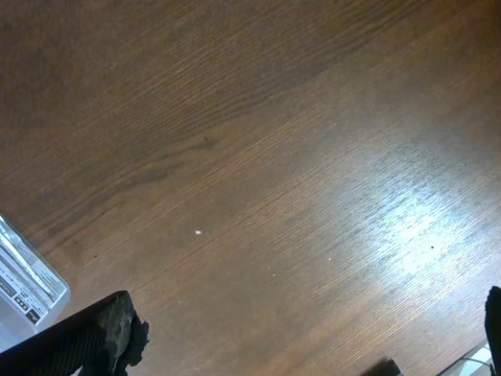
how far to the container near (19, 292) from the fingertips
Roughly is fine. Use a full sentence.
The straight-line distance between the gripper tips and the container is 252 millimeters.

